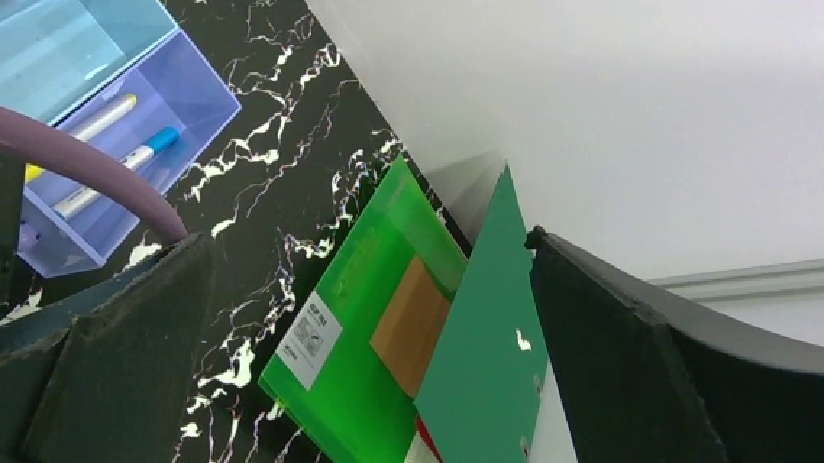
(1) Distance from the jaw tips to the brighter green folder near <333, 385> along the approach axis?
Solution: The brighter green folder near <333, 385>: 10.4 centimeters.
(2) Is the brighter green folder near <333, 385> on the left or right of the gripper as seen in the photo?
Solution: Left, I think.
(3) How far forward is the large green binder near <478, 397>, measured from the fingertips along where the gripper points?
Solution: 9.5 centimeters in the pointing direction.
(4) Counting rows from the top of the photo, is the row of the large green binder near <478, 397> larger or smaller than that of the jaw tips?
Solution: The row number is larger for the large green binder near <478, 397>.
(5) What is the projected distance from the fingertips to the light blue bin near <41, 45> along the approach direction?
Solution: Around 24.6 centimeters to go.
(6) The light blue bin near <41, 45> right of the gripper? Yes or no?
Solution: No
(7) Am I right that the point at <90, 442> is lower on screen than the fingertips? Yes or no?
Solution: Yes.
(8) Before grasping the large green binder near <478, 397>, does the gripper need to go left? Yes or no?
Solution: No
